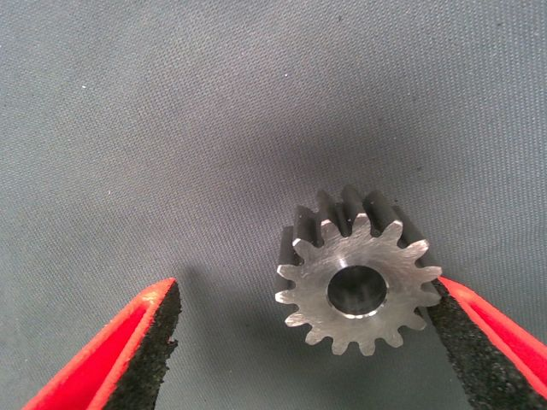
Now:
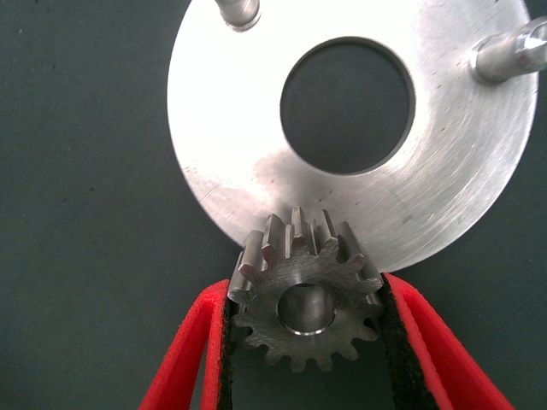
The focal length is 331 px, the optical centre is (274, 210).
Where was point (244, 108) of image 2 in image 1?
out of view
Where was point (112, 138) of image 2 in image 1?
out of view
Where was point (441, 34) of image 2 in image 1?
out of view
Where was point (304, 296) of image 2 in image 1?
moved
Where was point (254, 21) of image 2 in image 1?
out of view
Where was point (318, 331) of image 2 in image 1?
moved
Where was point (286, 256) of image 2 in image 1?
moved
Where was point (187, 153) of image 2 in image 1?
out of view
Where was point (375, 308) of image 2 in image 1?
on the gripper
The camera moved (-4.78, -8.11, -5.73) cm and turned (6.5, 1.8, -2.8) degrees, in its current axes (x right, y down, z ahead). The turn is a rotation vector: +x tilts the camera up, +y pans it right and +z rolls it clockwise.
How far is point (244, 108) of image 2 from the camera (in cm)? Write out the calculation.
In image 1: out of view, so can't triangulate
Depth by eye ≈ 12.8 cm
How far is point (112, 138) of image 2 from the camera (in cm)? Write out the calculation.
In image 1: out of view, so can't triangulate
Depth by eye ≈ 13.9 cm
